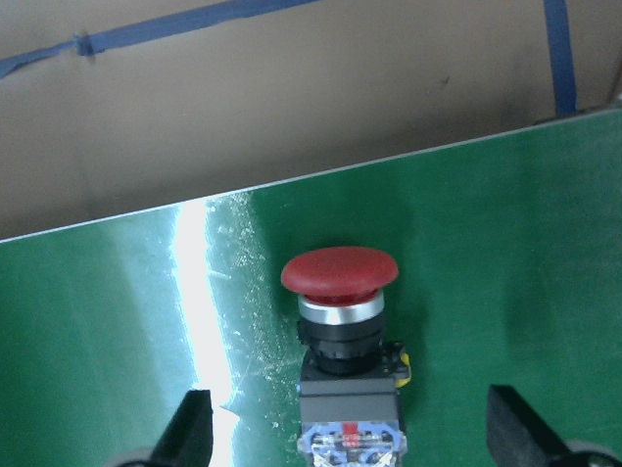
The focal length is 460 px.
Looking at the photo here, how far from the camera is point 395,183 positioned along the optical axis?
0.548ft

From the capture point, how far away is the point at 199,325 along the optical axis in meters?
0.185

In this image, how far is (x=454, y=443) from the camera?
0.588ft

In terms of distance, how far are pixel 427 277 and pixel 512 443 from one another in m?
0.063

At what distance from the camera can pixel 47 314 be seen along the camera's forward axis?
193mm

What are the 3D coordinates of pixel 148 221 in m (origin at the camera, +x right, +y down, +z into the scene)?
(-0.064, -0.005, 0.181)

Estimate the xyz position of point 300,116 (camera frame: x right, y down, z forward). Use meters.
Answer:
(-0.006, -0.060, 0.235)

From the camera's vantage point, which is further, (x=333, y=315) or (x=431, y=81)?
(x=431, y=81)

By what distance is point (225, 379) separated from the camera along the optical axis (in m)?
0.187

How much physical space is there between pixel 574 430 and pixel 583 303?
0.050 m

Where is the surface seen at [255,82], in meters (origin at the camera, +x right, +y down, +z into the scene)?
(-0.029, -0.078, 0.235)

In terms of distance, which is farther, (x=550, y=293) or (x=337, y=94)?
(x=337, y=94)

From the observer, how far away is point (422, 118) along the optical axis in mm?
229

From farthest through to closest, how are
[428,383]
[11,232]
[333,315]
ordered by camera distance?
[11,232] → [428,383] → [333,315]

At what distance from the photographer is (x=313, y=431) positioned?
0.520 ft

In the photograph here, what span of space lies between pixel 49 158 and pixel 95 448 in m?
0.156

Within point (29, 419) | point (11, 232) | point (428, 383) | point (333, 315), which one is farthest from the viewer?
point (11, 232)

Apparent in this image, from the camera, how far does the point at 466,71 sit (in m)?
0.223

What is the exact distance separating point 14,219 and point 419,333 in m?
0.234

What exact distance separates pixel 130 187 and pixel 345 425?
0.566ft

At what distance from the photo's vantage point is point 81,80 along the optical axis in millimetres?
245

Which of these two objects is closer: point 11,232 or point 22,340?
point 22,340

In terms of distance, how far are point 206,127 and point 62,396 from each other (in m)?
0.144
